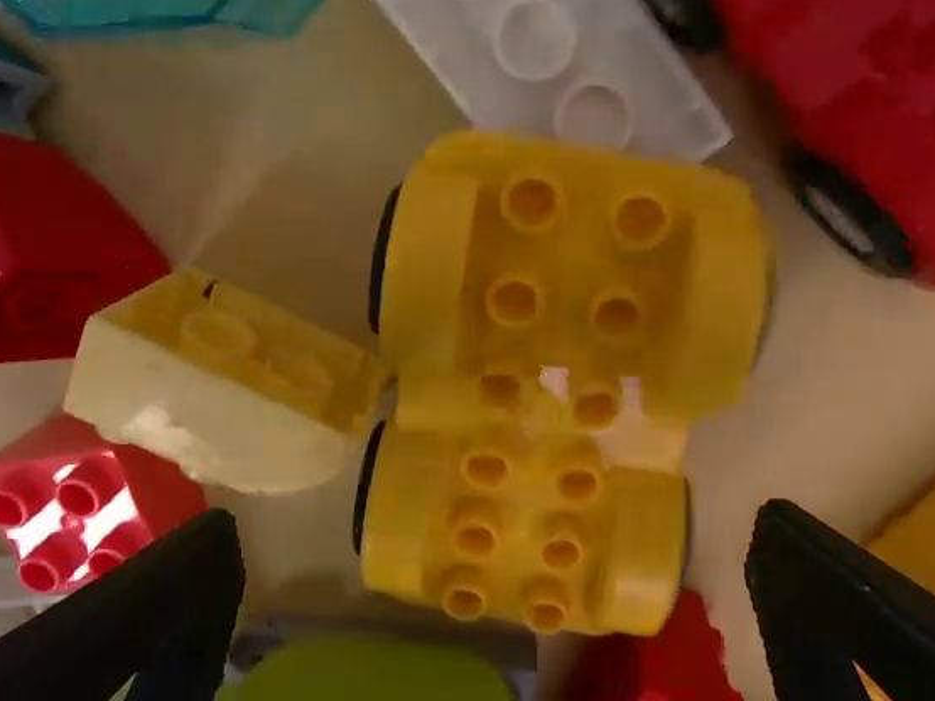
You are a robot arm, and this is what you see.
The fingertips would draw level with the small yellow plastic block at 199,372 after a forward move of 0.8 inches.
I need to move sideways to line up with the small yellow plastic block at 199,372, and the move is 1.9 inches to the left.
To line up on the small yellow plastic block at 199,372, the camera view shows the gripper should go up.
